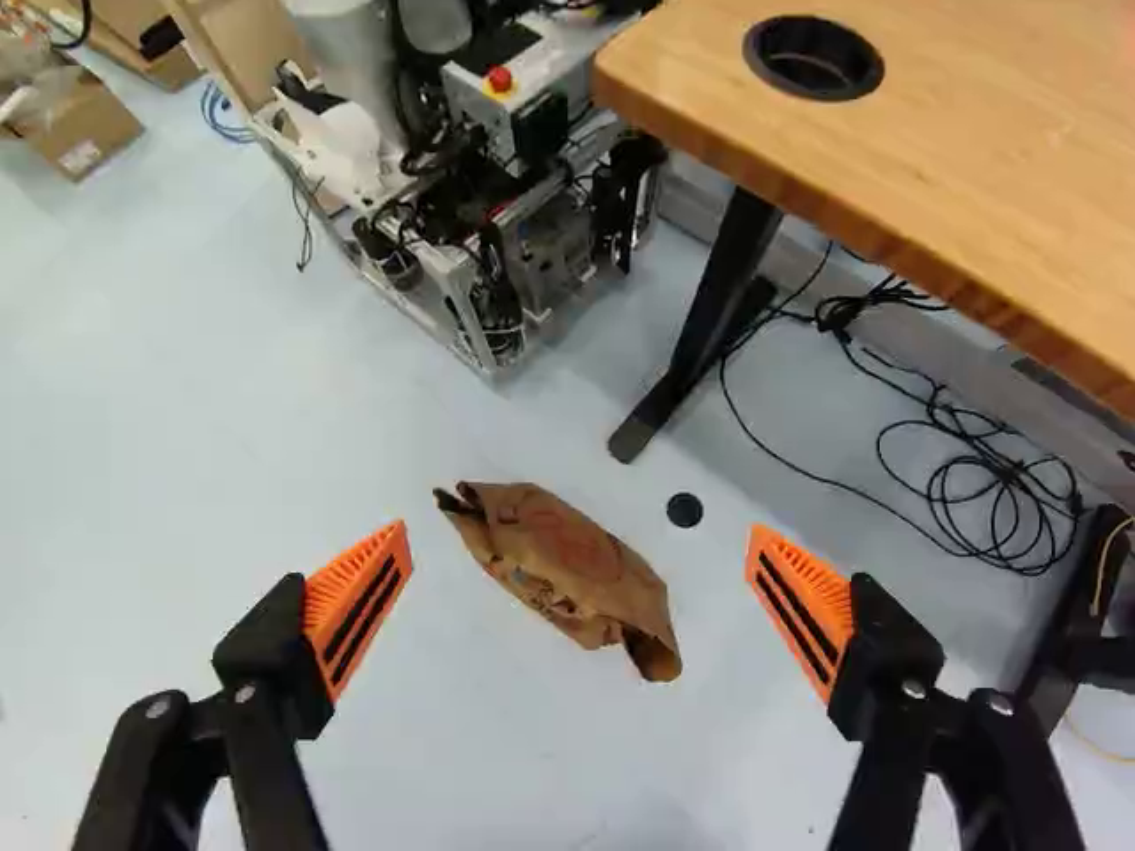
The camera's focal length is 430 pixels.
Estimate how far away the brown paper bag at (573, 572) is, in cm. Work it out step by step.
Actual span ≈ 35.1 cm
Opposite edges: (458, 485), (678, 652)
Span in the image = √((678 - 458)² + (652 - 485)²) = 276 px
Depth = focal length · actual span / span in the image = 430 · 35.1 / 276 = 54.7 cm
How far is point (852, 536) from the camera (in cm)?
85.5
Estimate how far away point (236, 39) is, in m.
0.707
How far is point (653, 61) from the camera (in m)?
0.268
